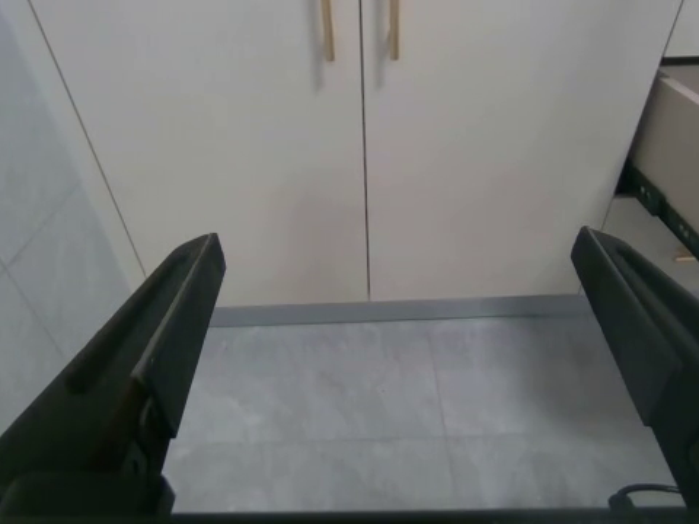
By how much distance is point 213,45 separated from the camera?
22.74 inches

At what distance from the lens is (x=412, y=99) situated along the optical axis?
618mm

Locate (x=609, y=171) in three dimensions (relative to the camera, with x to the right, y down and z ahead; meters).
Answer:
(0.382, -0.134, 0.680)

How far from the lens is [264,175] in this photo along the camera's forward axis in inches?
27.21

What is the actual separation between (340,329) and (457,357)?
238 millimetres

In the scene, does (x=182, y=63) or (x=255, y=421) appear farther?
(x=255, y=421)

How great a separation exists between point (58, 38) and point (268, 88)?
0.25m

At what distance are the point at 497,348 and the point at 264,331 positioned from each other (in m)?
0.46

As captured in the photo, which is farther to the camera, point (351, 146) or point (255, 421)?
point (255, 421)

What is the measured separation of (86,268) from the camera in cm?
70.1

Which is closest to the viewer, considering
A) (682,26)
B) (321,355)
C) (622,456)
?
(682,26)

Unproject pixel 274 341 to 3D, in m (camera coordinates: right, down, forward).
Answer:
(-0.149, 0.158, 0.937)

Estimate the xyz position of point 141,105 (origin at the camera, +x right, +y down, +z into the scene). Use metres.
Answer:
(-0.272, -0.205, 0.625)

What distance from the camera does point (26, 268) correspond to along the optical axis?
0.58 metres

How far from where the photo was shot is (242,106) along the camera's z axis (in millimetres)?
625

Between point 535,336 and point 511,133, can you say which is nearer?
point 511,133

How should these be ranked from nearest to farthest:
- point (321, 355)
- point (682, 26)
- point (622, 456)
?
1. point (682, 26)
2. point (622, 456)
3. point (321, 355)

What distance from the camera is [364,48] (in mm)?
578

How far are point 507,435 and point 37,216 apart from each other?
74.9 centimetres

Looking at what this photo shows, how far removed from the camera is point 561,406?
2.581ft

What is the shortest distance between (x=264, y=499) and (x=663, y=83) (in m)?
0.80

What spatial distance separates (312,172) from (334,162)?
3.6 centimetres

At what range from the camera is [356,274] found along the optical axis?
816 mm
